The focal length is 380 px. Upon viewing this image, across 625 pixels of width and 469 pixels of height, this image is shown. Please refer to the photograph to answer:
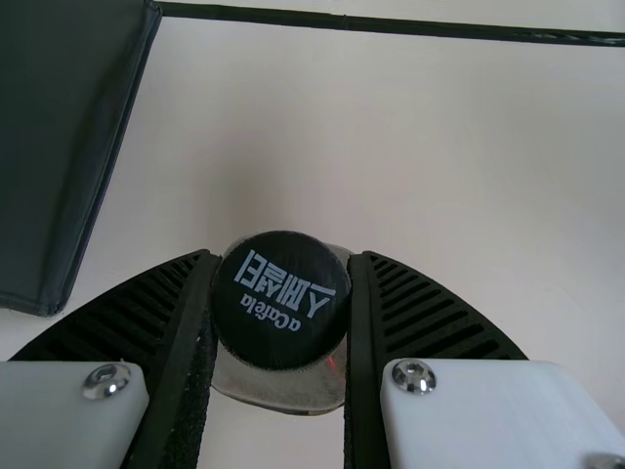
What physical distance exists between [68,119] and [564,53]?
1.253 feet

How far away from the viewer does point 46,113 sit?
23.8cm

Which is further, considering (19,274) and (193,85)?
(193,85)

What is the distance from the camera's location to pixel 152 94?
308mm

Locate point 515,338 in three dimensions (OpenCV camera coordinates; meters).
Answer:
(0.131, 0.071, 0.244)

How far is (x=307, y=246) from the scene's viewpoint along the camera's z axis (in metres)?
0.110

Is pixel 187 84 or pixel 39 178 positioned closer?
pixel 39 178

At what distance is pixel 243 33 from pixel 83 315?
0.984ft

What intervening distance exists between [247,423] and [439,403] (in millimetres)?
204

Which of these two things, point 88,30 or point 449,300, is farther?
point 88,30

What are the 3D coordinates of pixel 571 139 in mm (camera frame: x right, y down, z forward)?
(197, -68, 286)

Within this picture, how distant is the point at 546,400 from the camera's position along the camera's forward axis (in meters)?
0.063

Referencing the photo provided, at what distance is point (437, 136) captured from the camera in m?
0.289

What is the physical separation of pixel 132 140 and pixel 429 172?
22.9 cm

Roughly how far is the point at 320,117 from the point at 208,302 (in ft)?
0.738

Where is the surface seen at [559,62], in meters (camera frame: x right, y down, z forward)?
(0.200, -0.135, 0.306)

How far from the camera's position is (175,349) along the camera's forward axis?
3.21 inches

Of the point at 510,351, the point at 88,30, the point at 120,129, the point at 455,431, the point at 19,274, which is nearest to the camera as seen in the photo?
the point at 455,431

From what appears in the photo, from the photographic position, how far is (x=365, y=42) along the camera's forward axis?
317mm

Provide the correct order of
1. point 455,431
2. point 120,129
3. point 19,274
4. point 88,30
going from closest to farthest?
point 455,431
point 19,274
point 88,30
point 120,129

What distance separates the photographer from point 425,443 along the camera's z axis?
0.057 m

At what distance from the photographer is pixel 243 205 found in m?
0.277

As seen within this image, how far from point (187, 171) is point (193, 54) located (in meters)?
0.109
